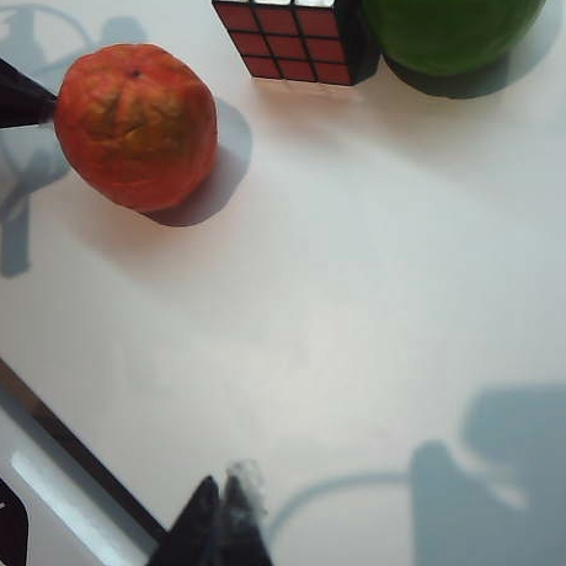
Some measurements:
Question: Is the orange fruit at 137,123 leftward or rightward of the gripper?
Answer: Left, judging by the image.

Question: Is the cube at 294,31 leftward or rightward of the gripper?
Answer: Right, judging by the image.

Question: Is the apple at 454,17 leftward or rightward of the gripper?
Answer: Right, judging by the image.

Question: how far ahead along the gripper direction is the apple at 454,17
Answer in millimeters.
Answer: About 172 mm, forward only.

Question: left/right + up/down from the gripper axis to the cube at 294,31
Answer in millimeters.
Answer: Move 13 mm right and 41 mm up.

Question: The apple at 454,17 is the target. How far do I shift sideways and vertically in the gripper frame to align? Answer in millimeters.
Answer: Move 73 mm right and 51 mm up.

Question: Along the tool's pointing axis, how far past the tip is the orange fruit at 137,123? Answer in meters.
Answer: Estimated 0.166 m.

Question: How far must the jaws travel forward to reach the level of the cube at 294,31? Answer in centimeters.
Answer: Close to 20.7 cm.

